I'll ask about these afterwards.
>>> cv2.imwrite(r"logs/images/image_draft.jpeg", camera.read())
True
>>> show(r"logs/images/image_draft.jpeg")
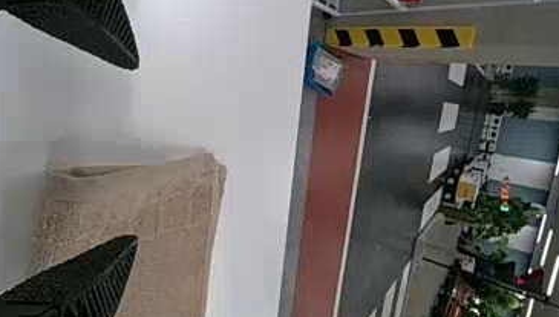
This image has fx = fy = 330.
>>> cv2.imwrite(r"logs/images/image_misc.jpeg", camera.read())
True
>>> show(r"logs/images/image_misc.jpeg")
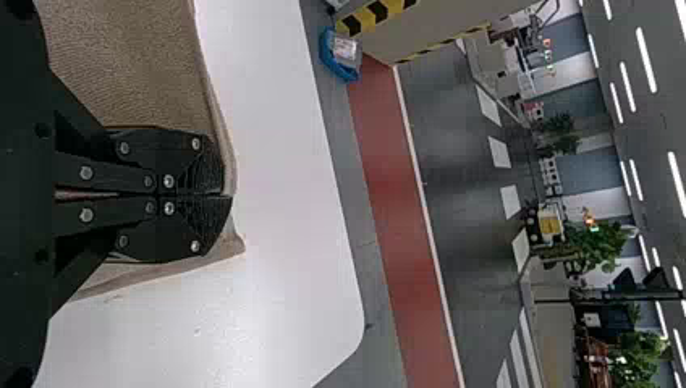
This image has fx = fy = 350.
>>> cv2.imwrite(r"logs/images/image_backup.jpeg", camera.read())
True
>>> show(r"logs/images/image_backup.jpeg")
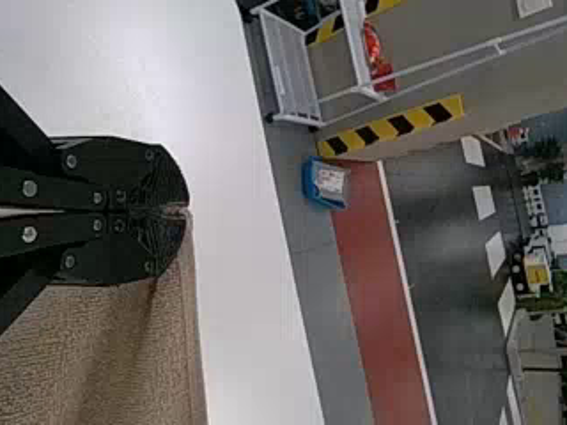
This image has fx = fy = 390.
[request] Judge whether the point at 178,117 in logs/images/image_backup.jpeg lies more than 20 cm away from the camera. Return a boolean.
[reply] true
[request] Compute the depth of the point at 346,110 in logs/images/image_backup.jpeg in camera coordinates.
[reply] about 200 cm
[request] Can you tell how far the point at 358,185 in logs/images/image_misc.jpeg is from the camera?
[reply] about 209 cm
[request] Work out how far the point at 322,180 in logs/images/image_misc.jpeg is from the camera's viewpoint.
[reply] about 44 cm
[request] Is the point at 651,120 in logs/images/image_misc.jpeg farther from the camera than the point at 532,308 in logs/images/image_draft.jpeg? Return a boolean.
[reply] false
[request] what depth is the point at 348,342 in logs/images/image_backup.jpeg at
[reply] about 204 cm
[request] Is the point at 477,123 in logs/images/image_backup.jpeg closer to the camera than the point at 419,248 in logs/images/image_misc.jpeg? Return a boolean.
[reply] true
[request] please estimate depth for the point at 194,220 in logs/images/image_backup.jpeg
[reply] about 38 cm
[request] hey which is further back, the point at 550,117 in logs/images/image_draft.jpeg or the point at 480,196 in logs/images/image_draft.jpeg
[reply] the point at 550,117 in logs/images/image_draft.jpeg
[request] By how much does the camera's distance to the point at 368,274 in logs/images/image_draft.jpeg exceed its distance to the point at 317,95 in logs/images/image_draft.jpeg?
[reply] about 187 cm
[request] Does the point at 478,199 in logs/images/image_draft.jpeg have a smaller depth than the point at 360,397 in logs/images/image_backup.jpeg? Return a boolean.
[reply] false
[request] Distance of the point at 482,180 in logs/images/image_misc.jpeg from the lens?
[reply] about 511 cm
